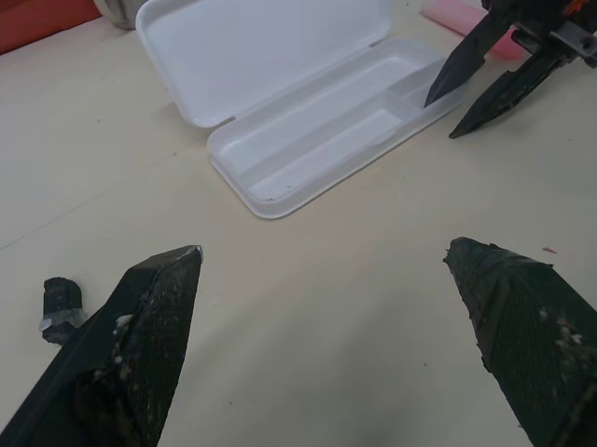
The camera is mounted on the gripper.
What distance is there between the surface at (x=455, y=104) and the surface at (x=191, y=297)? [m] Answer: 0.260 m
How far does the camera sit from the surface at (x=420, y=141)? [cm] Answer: 25.8 cm
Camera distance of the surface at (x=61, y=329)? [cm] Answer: 18.7 cm
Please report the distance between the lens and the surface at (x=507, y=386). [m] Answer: 0.076 m
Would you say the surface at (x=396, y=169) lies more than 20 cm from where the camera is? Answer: yes
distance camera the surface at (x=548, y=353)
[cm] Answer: 6.3 cm
